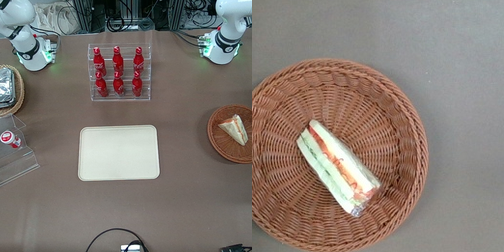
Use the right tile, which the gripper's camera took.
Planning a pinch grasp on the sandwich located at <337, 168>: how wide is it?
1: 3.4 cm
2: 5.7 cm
2
